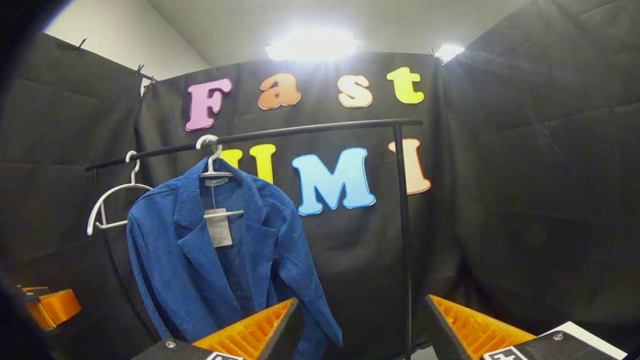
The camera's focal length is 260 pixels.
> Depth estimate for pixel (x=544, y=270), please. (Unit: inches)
Measured from the camera, pixel (x=544, y=270) is 21.7 inches away.
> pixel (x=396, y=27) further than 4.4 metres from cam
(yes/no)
No.
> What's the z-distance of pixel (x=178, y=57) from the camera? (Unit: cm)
The camera sees pixel (x=178, y=57) at a depth of 206.6 centimetres.
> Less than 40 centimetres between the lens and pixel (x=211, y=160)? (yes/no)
No.
